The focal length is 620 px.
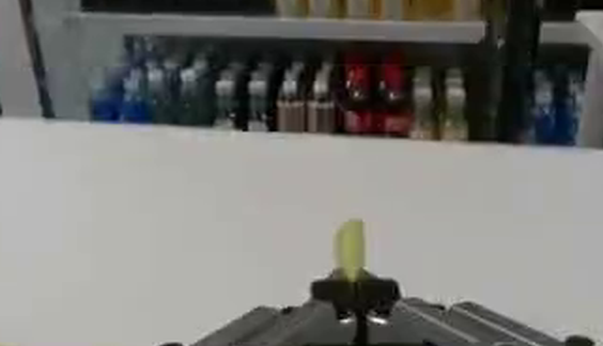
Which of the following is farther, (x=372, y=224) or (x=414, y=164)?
(x=414, y=164)

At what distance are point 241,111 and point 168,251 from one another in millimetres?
1003

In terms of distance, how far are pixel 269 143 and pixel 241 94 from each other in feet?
2.797

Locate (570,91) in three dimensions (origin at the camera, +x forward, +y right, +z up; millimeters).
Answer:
(1300, 579, 176)

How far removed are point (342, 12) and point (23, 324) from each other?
1.033 metres

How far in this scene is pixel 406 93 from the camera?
133.9 centimetres

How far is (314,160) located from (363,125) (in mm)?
800

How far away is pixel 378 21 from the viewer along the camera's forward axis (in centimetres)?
125.7

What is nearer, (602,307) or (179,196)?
(602,307)

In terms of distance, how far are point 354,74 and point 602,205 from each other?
2.979ft

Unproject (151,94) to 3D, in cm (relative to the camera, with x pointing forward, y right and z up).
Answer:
(138.3, -32.7, 17.1)

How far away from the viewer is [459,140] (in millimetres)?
1316

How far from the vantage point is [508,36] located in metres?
1.133

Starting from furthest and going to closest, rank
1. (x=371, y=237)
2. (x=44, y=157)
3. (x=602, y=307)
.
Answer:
(x=44, y=157) > (x=371, y=237) > (x=602, y=307)

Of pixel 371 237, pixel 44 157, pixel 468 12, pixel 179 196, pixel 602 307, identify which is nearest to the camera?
pixel 602 307

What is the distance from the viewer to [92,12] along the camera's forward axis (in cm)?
135.1

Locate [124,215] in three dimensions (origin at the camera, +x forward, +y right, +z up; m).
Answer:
(0.481, -0.133, -0.032)

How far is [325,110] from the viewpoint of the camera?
1.336 meters

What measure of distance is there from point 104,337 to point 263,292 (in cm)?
9.5

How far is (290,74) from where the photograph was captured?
142.6 cm

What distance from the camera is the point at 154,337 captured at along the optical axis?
1.176 feet

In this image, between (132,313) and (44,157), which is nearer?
(132,313)

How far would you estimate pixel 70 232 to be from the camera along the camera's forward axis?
0.461 metres
